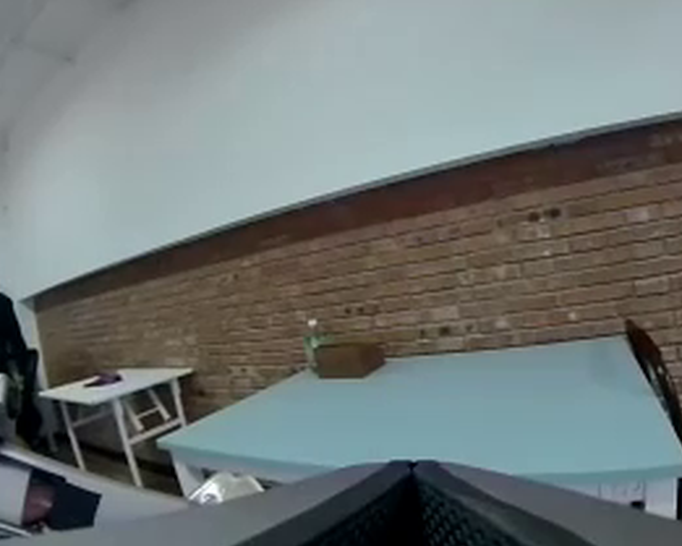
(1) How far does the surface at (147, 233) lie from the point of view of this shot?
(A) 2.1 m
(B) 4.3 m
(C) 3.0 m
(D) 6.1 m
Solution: (A)
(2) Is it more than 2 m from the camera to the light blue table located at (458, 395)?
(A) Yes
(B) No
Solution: (B)
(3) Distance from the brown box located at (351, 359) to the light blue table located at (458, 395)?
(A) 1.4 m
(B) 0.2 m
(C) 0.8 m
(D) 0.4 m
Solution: (D)
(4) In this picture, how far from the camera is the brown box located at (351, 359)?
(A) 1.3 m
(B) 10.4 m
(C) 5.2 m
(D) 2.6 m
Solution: (A)
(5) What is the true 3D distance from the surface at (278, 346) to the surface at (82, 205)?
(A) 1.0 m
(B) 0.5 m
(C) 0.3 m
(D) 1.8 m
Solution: (D)
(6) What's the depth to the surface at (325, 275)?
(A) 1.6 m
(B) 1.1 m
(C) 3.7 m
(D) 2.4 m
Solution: (A)
